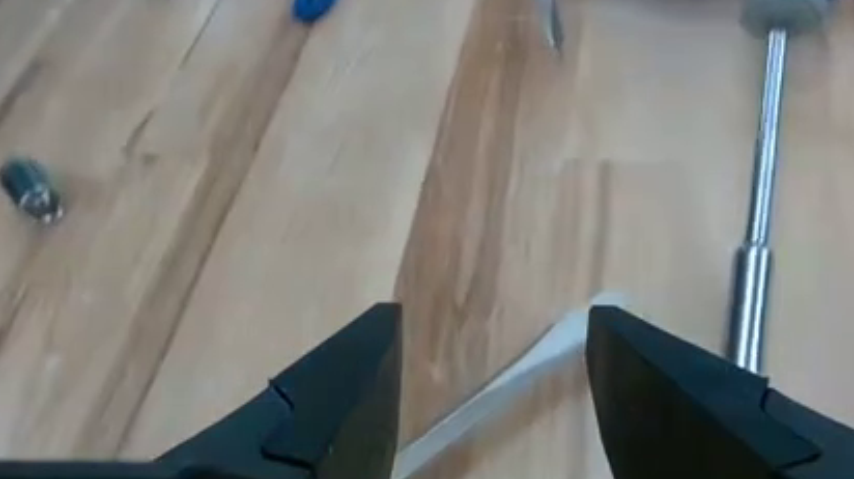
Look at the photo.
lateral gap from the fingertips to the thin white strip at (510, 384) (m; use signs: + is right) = 0.010
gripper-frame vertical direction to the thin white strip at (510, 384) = down
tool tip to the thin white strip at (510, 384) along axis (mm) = 57
